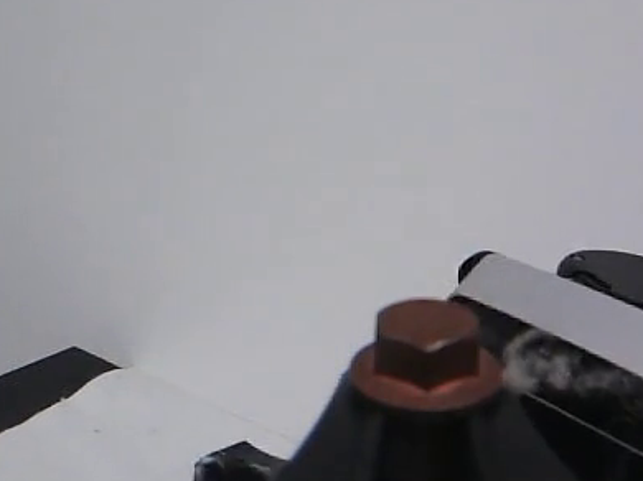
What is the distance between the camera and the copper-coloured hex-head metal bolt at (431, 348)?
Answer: ~10.1 centimetres.
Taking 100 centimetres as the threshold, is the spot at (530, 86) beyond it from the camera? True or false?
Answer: False.
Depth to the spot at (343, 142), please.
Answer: ~70.8 centimetres.
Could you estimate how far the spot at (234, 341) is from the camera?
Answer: ~82.7 centimetres.
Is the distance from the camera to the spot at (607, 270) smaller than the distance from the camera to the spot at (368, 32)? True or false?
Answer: True.
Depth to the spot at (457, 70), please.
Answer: ~64.3 centimetres.
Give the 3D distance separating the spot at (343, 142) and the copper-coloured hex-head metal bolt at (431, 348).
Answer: ~61.5 centimetres.
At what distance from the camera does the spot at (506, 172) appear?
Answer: ~65.1 centimetres.
